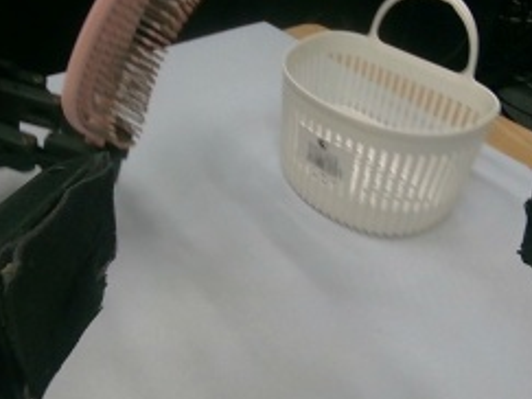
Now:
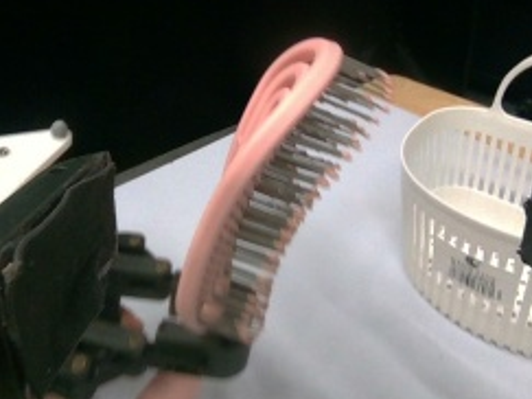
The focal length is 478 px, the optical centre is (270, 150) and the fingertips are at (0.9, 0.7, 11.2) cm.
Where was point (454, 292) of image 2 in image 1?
[311, 176]
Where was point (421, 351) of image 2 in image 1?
[278, 222]
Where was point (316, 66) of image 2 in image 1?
out of view
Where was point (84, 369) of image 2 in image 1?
out of view
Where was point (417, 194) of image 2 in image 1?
[290, 89]
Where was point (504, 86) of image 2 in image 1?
[379, 16]
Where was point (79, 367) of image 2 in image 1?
out of view
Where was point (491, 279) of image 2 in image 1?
[335, 159]
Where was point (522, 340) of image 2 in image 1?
[355, 216]
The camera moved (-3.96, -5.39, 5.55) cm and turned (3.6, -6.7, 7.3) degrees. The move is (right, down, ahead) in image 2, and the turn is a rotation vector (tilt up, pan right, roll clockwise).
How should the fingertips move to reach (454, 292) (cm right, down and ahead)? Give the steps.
In image 1: (311, 176)
Lens distortion: small
Corrected for the turn = (311, 176) rotated by (-3.6, 6.7, -7.3) degrees = (373, 198)
Disparity in y = 198 - 292 = -94 px
Pixels from centre = 198 - 150 = 48 px
Depth = (focal length × move down - pixels from centre × move ahead) / disparity = (478 × (-5.39) - 48 × 5.55) / (-94) = (-2576.42 - 266.4) / (-94) = -2842.82 / (-94) = 30.2 cm
Right of the camera = (x - centre x) × depth / focal length = (454 - 270) × 30.2 / 478 = 11.6 cm
Down from the camera = (y - centre y) × depth / focal length = (292 - 150) × 30.2 / 478 = 9.0 cm
Offset = (right, down, depth) - fingertips = (11.6, 9.0, 30.2) - (0.9, 0.7, 11.2) = (10.7, 8.3, 19.0) cm
Between the fingers? no
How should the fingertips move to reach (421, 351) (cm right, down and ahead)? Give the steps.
In image 1: (278, 222)
Lens distortion: small
Corrected for the turn = (278, 222) rotated by (-3.6, 6.7, -7.3) degrees = (346, 249)
Disparity in y = 249 - 351 = -102 px
Pixels from centre = 249 - 150 = 99 px
Depth = (focal length × move down - pixels from centre × move ahead) / disparity = (478 × (-5.39) - 99 × 5.55) / (-102) = (-2576.42 - 549.45) / (-102) = -3125.87 / (-102) = 30.6 cm
Right of the camera = (x - centre x) × depth / focal length = (421 - 270) × 30.6 / 478 = 9.7 cm
Down from the camera = (y - centre y) × depth / focal length = (351 - 150) × 30.6 / 478 = 12.9 cm
Offset = (right, down, depth) - fingertips = (9.7, 12.9, 30.6) - (0.9, 0.7, 11.2) = (8.8, 12.2, 19.4) cm
Between the fingers? no
